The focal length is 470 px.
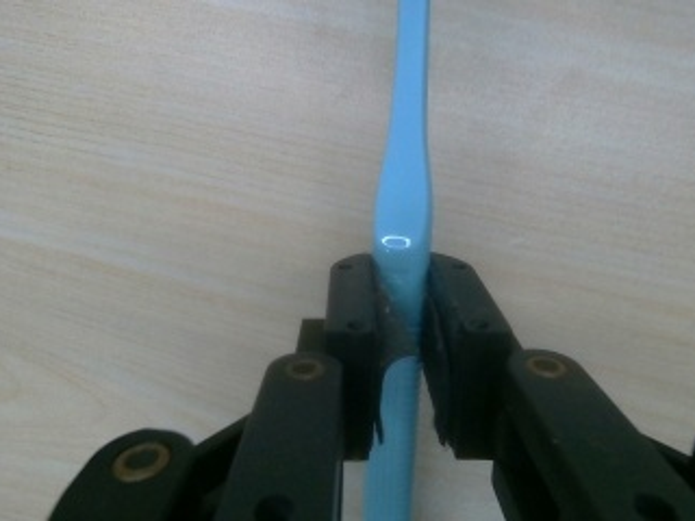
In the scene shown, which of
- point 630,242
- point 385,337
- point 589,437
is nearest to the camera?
point 589,437

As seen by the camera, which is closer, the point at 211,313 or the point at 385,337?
the point at 385,337

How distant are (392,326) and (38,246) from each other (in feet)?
0.43

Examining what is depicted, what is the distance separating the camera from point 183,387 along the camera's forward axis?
0.15 meters

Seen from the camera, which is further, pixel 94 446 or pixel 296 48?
pixel 94 446

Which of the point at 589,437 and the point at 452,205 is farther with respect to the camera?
the point at 452,205

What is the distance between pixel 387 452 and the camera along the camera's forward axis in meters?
0.10

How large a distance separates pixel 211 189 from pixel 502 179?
0.09 m

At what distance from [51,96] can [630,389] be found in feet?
0.65

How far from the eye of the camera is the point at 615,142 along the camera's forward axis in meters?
0.13

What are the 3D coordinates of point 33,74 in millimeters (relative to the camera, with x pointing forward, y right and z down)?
(148, -98, -58)

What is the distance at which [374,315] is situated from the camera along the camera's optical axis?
79 millimetres

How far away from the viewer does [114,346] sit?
6.12 inches

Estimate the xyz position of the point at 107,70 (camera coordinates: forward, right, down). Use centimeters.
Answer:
(14.5, -7.4, -5.8)

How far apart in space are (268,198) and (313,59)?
0.140ft

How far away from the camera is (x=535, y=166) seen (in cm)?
13.4

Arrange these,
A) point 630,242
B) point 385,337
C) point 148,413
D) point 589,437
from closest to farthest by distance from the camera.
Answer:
point 589,437, point 385,337, point 630,242, point 148,413

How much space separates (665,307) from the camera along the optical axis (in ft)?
0.44

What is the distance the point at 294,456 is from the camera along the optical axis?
2.09 inches

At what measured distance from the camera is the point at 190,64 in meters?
0.14

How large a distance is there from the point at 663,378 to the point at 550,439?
0.11 m

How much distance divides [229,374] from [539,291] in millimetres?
99

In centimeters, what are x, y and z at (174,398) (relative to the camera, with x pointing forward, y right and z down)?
(15.5, -5.6, 4.5)
